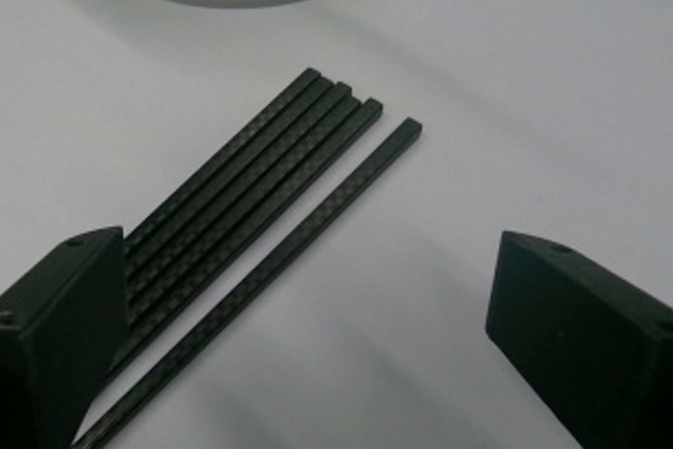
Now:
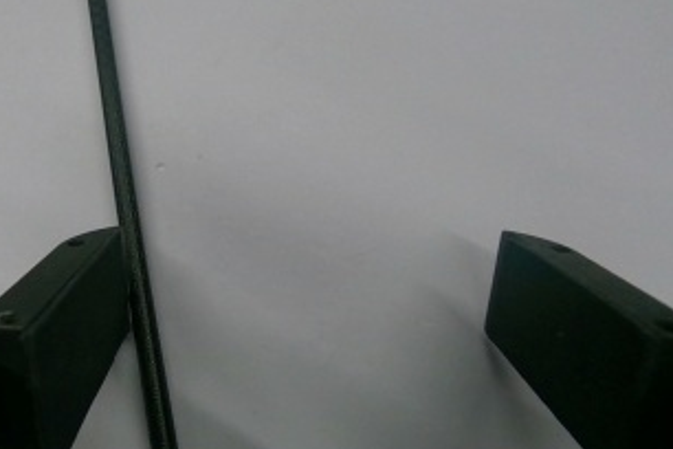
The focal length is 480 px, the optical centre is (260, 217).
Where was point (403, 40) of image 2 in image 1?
out of view
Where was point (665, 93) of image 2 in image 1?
out of view
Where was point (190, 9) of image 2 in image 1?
hidden
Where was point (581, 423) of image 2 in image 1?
on the gripper
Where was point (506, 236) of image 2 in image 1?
on the gripper
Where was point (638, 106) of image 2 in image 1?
out of view
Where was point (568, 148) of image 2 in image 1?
out of view
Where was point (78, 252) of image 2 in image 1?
on the gripper
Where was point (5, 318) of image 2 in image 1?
on the gripper
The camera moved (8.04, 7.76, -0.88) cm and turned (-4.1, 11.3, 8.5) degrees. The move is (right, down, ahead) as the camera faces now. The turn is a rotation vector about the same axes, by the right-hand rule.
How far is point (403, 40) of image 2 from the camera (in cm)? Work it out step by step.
Same point in image 1: out of view, so can't triangulate
Estimated depth ≈ 14.7 cm
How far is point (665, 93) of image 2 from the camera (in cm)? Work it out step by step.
Same point in image 1: out of view, so can't triangulate
Estimated depth ≈ 14.2 cm
